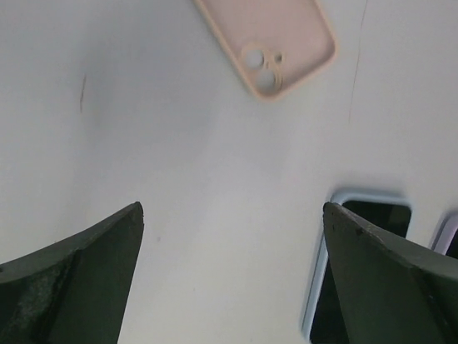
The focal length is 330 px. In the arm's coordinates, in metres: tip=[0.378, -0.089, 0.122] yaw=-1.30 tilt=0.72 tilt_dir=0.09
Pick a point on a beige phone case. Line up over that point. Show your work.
Beige phone case: at (265, 17)
Spot straight below the gripper: (211, 170)
Gap right in the picture ≈ 0.042 m
Gap up in the picture ≈ 0.113 m
Picture right, in the arm's axes = (cos(yaw), sin(yaw)) = (cos(-1.30), sin(-1.30)) = (0.267, -0.964)
Picture up, in the arm's axes = (-sin(yaw), cos(yaw)) = (0.964, 0.267)
Move = gap right · picture right + gap up · picture up = 0.042 · (0.267, -0.964) + 0.113 · (0.964, 0.267) = (0.120, -0.010) m
Goal = tip + move = (0.378, -0.089) + (0.120, -0.010) = (0.498, -0.099) m
Length of the move = √(0.120² + (-0.010)²) = 0.120 m
Lined up already (within 0.02 m)? 0.120 ≥ 0.02, so no
